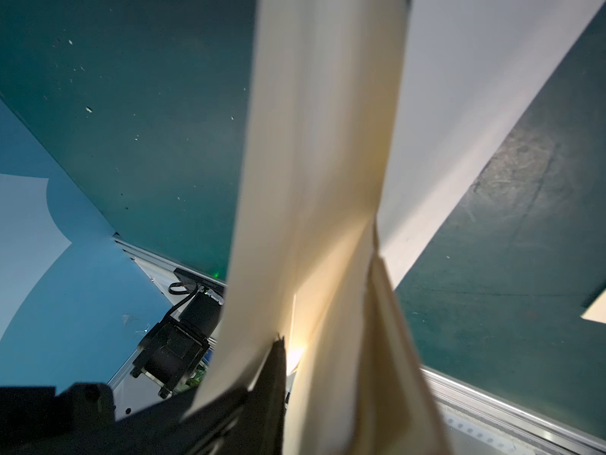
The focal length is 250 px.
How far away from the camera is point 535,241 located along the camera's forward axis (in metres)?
0.143

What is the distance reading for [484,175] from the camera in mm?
133

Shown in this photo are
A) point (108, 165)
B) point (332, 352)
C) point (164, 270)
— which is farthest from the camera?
point (164, 270)

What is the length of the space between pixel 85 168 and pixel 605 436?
0.677 meters

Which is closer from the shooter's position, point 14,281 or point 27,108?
point 27,108

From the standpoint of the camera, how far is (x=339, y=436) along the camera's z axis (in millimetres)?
67

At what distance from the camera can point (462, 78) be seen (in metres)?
0.110

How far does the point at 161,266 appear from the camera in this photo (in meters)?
0.552

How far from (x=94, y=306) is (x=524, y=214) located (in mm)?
772

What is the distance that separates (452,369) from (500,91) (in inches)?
10.32

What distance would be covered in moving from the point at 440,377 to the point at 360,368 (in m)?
0.288

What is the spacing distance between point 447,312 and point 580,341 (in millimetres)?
77

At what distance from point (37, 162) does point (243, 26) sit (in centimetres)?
53.7

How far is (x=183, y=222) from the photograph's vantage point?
1.157 ft

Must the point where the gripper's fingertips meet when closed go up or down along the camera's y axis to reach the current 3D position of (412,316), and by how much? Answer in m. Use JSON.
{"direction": "down", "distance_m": 0.032}

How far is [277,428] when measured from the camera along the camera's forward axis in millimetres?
64

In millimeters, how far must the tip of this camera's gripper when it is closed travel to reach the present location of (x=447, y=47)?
133

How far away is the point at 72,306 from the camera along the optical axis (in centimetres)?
56.1

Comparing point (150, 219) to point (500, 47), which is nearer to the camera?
point (500, 47)

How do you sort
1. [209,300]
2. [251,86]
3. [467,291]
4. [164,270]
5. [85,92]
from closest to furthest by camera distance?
[251,86] < [467,291] < [85,92] < [209,300] < [164,270]

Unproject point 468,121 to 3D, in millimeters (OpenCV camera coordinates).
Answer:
(80, -48, 120)

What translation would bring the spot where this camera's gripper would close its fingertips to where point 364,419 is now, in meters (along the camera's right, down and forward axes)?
(0.014, -0.002, -0.032)

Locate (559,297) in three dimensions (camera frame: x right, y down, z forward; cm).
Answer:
(15.8, 4.0, 15.9)

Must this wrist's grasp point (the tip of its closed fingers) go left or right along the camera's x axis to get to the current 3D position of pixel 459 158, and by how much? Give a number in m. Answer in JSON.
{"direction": "right", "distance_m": 0.081}

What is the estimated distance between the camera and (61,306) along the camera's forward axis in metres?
0.545

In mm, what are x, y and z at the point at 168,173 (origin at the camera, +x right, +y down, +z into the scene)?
(-151, -57, 284)

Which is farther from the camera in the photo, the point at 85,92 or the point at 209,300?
the point at 209,300
